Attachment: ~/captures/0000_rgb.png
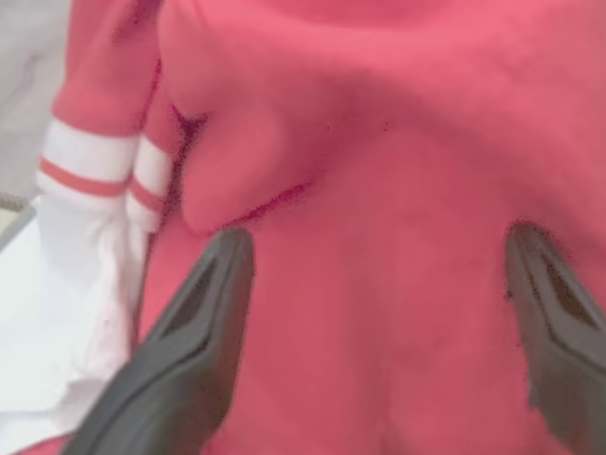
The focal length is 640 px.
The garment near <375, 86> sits 9.3 centimeters from the camera.
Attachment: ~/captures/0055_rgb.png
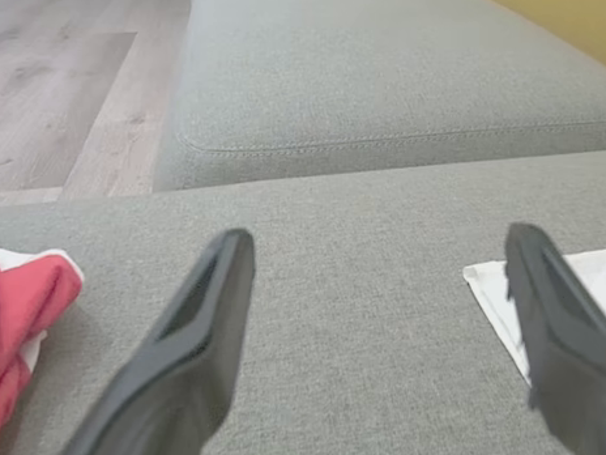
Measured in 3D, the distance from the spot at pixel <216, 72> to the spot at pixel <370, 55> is 18.5 centimeters.
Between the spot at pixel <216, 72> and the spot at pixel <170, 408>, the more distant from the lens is the spot at pixel <216, 72>.
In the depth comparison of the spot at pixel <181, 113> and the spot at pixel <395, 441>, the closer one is the spot at pixel <395, 441>.
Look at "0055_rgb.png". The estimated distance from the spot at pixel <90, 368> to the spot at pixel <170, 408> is 24.4 centimeters.
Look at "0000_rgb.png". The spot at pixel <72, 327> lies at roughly 15.3 centimeters from the camera.
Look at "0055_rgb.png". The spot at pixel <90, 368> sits 30.2 centimeters from the camera.
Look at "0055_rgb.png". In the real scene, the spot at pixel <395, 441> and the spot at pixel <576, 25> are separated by 85.0 centimeters, point to point.
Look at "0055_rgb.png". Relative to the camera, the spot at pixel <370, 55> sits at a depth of 74.2 centimeters.
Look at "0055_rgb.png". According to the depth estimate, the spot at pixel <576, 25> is 90.8 centimeters from the camera.
